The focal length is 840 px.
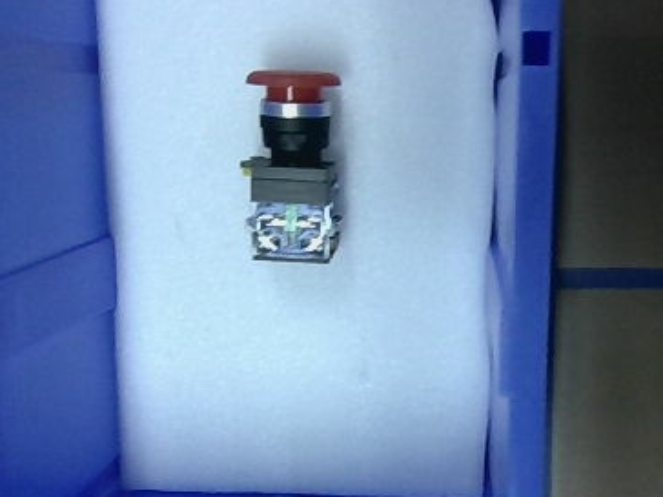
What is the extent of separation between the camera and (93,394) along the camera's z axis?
0.380 meters

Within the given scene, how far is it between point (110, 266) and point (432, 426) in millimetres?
163

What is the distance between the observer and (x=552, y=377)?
0.404m

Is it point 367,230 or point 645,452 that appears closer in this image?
point 367,230

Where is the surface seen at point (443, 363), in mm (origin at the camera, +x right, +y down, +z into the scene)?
(51, 52, 379)

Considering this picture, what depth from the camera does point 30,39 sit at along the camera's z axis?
1.074 ft

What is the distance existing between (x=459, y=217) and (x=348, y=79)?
77 mm

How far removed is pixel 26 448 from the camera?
32.8cm

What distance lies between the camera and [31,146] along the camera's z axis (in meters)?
0.330

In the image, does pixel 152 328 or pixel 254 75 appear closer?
pixel 254 75

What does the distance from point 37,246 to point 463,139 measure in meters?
0.177

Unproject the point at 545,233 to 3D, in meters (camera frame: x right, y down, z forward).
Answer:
(0.066, -0.005, 0.256)

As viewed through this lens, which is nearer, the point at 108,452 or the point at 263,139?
the point at 263,139

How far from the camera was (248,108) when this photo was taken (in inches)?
14.71

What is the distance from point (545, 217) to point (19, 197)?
0.192 meters

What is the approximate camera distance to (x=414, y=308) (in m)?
0.377

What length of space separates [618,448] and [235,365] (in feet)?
0.626

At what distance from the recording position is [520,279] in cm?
26.0

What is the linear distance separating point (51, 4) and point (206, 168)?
0.089 meters

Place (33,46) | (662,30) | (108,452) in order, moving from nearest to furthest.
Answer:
(33,46) < (662,30) < (108,452)

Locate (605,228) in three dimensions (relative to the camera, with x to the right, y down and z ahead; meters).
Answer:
(0.129, -0.009, 0.388)

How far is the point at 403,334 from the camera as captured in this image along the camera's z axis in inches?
14.97

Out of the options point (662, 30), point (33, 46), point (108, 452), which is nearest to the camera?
point (33, 46)
